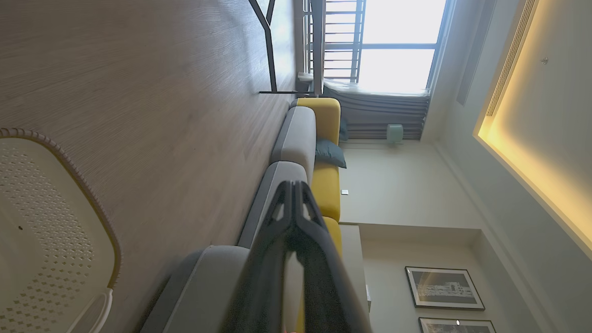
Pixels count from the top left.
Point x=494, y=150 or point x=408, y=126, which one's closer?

point x=494, y=150

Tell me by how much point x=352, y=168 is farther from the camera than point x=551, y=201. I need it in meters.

1.45

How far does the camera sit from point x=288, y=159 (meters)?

2.02

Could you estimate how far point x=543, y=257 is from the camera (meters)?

1.85

